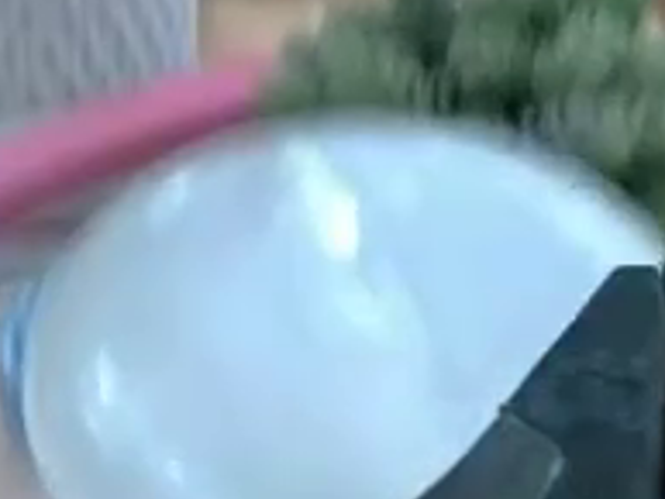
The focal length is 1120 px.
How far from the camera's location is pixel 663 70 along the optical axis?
0.298 metres

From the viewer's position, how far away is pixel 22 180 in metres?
0.371

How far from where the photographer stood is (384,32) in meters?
0.329

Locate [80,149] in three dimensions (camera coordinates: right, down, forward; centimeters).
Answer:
(-7.7, -3.3, 37.2)

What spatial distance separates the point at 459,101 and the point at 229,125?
0.320ft

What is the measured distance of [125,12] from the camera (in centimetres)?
42.5

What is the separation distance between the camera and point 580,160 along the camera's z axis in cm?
28.6

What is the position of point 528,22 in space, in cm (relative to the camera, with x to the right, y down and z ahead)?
(5.7, -6.6, 31.6)

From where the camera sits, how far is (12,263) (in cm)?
38.5

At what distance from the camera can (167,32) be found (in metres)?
0.447

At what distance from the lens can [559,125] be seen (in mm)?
287

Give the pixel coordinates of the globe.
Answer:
(291,332)
